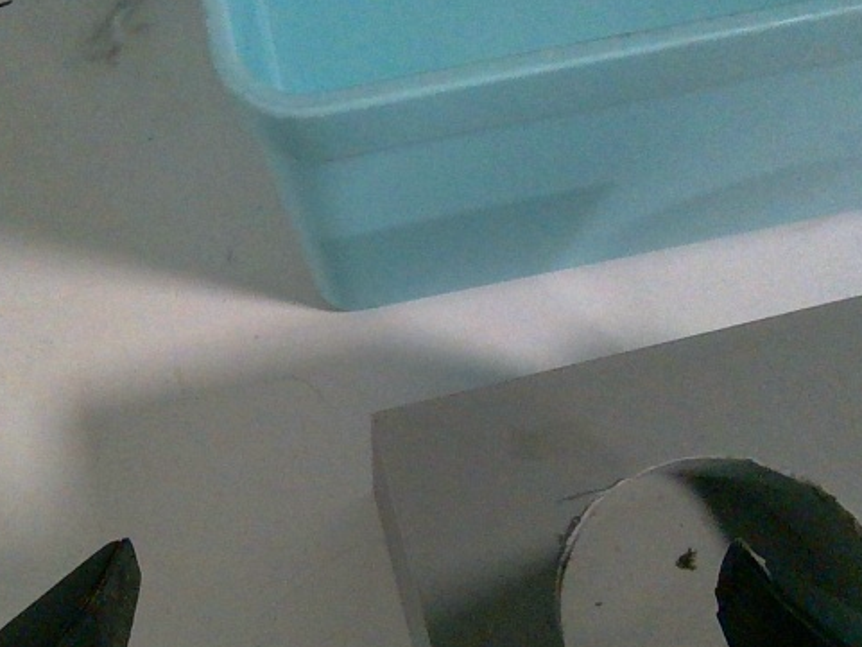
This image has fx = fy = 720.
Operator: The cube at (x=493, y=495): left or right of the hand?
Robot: right
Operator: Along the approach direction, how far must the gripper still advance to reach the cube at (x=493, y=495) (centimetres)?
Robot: 1.2
